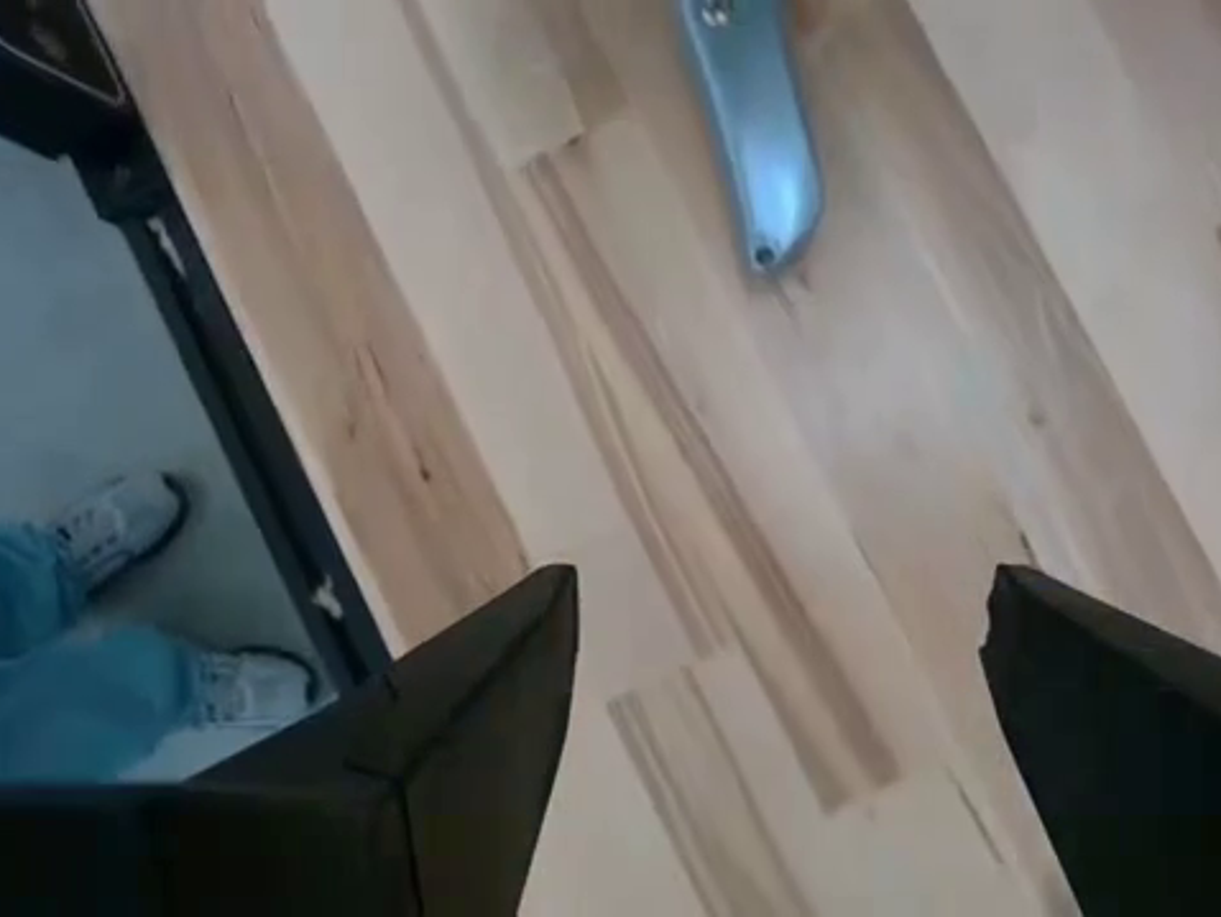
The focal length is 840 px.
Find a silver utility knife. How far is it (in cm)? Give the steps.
Location: (742, 62)
Endpoints: (719, 137), (804, 120)
Size in pixels = sqrt((804 - 719)^2 + (137 - 120)^2) = 87 px
Actual size ≈ 2.4 cm
Depth = focal length * actual size / size in pixels = 840 * 2.4 / 87 = 23.2 cm
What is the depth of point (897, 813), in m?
0.242
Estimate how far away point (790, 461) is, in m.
0.247
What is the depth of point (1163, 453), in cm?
24.0
